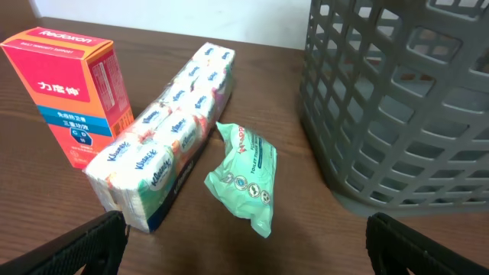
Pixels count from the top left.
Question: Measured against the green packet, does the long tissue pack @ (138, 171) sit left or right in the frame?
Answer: Left

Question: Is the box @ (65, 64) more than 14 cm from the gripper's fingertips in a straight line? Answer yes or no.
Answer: Yes

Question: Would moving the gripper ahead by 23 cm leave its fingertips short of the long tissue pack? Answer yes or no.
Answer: No

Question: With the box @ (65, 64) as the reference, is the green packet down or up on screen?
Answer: Down

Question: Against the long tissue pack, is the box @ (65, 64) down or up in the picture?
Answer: Up

